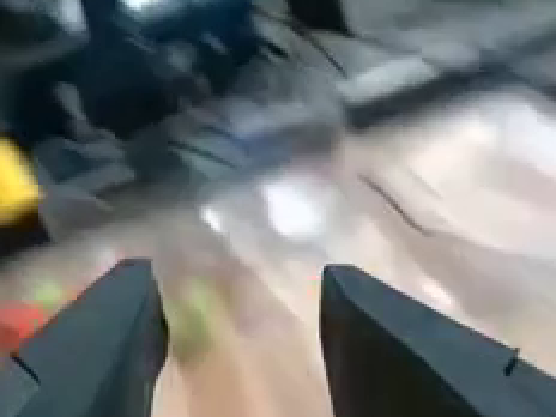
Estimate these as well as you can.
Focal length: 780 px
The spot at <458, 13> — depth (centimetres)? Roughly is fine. Approx. 488 centimetres.
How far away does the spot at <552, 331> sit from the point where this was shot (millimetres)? Approx. 444 millimetres.
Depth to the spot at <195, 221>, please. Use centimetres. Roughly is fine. Approx. 72 centimetres.
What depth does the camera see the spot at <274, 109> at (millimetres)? Approx. 872 millimetres.
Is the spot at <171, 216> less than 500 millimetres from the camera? No.
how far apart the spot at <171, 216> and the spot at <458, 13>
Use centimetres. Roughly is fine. Approx. 448 centimetres.
